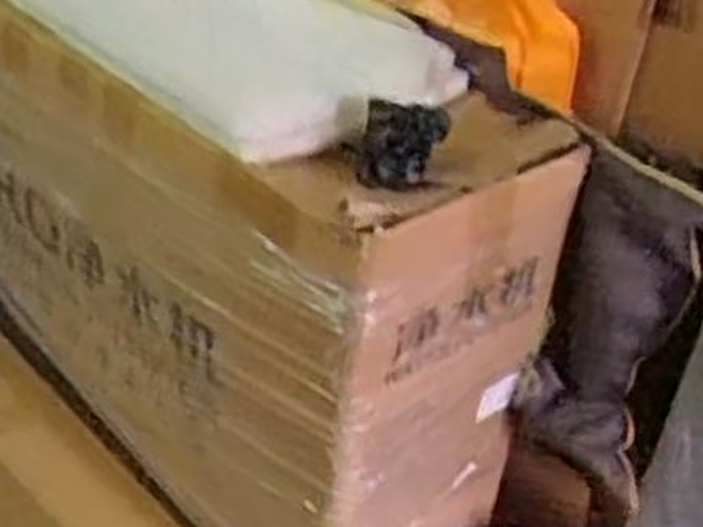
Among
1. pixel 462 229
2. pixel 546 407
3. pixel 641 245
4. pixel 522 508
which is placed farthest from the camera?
pixel 522 508

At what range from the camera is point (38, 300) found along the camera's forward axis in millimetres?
1297

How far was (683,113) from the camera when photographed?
1119 millimetres

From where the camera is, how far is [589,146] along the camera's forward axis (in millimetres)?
953

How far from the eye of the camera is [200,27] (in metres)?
1.100

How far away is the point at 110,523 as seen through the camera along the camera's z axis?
4.348ft

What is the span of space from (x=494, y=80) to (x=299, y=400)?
0.327m

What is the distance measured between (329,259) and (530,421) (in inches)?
14.85

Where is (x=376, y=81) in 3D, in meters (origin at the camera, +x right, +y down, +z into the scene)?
(0.023, -0.167, 1.047)

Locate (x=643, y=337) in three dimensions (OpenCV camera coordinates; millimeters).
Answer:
(268, 68, 1031)

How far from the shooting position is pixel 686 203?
3.082ft

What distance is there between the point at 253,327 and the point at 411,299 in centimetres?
15.7

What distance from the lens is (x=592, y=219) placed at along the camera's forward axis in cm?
98.1

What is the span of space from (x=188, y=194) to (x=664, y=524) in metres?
0.546

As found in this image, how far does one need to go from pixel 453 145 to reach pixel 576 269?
7.47 inches

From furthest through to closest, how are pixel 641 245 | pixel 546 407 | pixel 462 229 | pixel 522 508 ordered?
pixel 522 508 > pixel 546 407 > pixel 641 245 > pixel 462 229

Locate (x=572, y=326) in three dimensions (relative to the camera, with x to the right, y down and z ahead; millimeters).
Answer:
(205, 59, 1044)

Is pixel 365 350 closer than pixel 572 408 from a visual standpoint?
Yes

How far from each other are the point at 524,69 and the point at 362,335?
40.7cm

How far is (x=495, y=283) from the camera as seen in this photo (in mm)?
965

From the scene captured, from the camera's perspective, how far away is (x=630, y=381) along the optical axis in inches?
41.38

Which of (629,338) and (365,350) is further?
(629,338)

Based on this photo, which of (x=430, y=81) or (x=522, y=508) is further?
(x=522, y=508)
